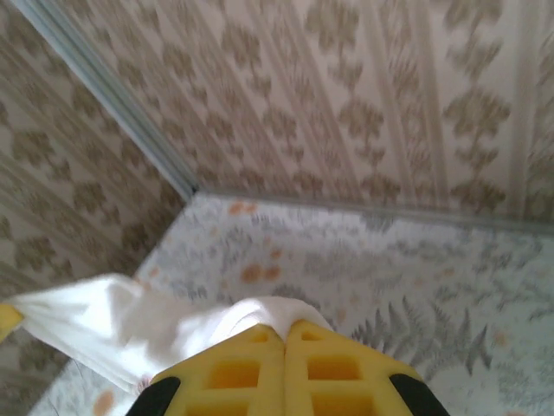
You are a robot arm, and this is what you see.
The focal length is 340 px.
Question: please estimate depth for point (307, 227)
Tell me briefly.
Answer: The z-distance from the camera to point (307, 227) is 59.6 centimeters.

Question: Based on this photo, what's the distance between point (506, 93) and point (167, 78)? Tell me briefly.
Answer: Point (167, 78) lies at a distance from point (506, 93) of about 51.2 centimeters.

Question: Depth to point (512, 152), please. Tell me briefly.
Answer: The depth of point (512, 152) is 39.9 centimeters.

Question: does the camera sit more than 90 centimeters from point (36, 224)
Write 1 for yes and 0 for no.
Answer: 0

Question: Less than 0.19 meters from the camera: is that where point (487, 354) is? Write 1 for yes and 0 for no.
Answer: 0

